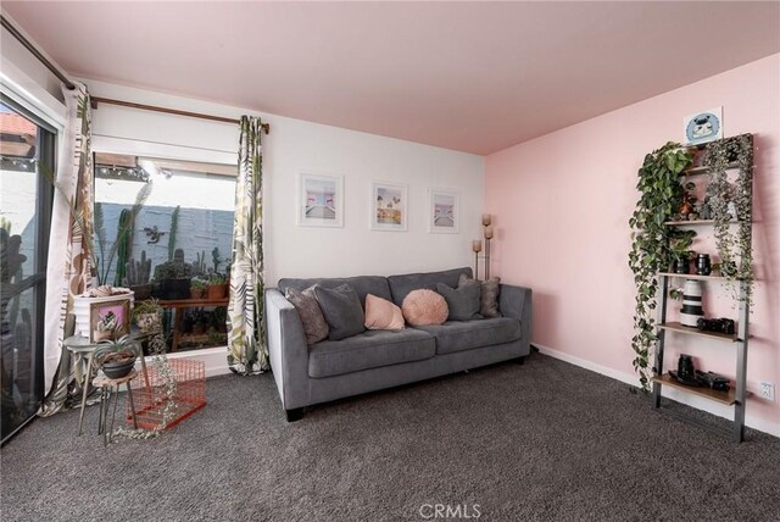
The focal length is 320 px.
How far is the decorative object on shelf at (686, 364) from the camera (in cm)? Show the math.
Opposite edges: (685, 353), (685, 378)
True span ≈ 17.7 cm
Span in the image = 378 − 353 = 25 px
Distance = focal length × true span / span in the image = 320 × 17.7 / 25 = 226.6 cm
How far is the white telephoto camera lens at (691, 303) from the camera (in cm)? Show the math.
Opposite edges: (695, 279), (690, 327)
True span ≈ 33.4 cm
Span in the image = √((695 − 690)² + (327 − 279)²) = 48 px
Distance = focal length × true span / span in the image = 320 × 33.4 / 48 = 222.7 cm
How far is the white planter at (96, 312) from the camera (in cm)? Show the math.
Opposite edges: (73, 307), (132, 307)
True span ≈ 37.3 cm
Span in the image = 132 − 73 = 59 px
Distance = focal length × true span / span in the image = 320 × 37.3 / 59 = 202.3 cm
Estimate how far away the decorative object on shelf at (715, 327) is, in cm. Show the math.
Opposite edges: (696, 322), (735, 327)
True span ≈ 25.9 cm
Span in the image = √((735 − 696)² + (327 − 322)²) = 39 px
Distance = focal length × true span / span in the image = 320 × 25.9 / 39 = 212.5 cm
